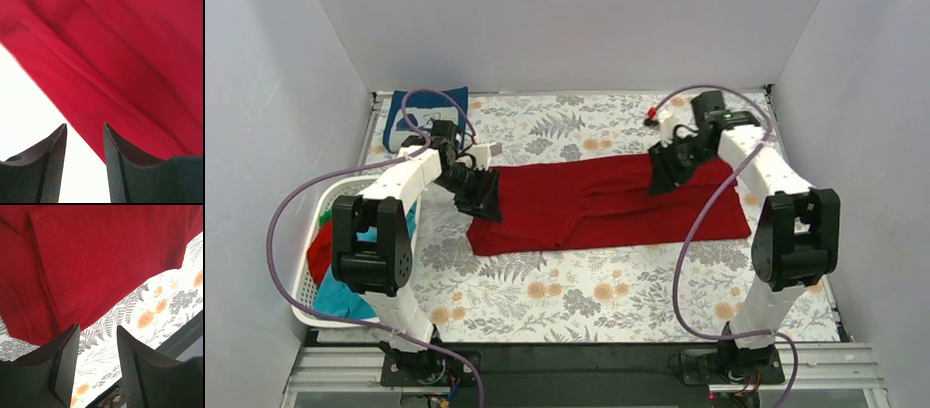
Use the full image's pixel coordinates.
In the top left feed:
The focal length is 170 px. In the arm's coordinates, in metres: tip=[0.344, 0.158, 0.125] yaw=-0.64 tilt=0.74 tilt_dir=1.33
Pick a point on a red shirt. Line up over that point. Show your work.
Red shirt: pixel (142, 64)
Where the gripper would land: (110, 104)
Offset right in the picture ~ 0.041 m
Offset up in the picture ~ 0.057 m
Picture right, in the arm's axes = (cos(yaw), sin(yaw)) = (cos(-0.64), sin(-0.64)) = (0.802, -0.597)
Picture up, in the arm's axes = (-sin(yaw), cos(yaw)) = (0.597, 0.802)
Move = offset right * picture right + offset up * picture up = 0.041 * (0.802, -0.597) + 0.057 * (0.597, 0.802) = (0.067, 0.021) m
Target = tip + move = (0.344, 0.158) + (0.067, 0.021) = (0.411, 0.179) m
Length of the move = sqrt(0.067**2 + 0.021**2) = 0.070 m
Lined up before moving (within 0.02 m)? 0.070 >= 0.02, so no
